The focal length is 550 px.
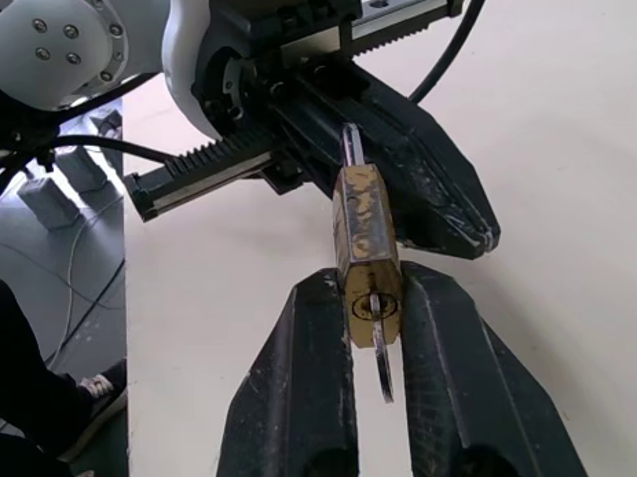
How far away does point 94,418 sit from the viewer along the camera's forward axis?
1.068 metres

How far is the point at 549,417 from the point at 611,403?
0.157 m

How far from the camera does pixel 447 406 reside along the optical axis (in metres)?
0.065

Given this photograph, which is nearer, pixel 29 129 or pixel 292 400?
pixel 292 400

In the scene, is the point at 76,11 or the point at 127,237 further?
the point at 127,237

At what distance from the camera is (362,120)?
0.467 feet

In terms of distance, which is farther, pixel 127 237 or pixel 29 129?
pixel 127 237

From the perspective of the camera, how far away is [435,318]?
0.247 ft

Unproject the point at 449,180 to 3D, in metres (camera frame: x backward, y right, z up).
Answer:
(-0.118, 0.029, 0.013)

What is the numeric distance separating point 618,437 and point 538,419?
153mm

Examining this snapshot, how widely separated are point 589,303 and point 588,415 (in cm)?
5.0

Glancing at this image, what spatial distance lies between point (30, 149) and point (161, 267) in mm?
108

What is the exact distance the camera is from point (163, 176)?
0.158 meters

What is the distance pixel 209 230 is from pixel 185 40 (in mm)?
190

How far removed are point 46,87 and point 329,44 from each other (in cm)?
13.7

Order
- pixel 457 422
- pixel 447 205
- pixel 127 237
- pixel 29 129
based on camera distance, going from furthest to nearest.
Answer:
pixel 127 237 > pixel 29 129 > pixel 447 205 > pixel 457 422

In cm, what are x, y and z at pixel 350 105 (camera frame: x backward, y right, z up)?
(-15.0, 0.9, 3.7)

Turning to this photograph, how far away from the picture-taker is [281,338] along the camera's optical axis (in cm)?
7.5

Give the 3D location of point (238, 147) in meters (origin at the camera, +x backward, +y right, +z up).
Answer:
(-0.165, -0.024, 0.028)

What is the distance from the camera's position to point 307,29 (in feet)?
0.489

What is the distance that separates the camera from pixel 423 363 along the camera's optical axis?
7.4cm

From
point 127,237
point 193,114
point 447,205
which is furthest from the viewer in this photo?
point 127,237

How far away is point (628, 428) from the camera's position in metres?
0.187
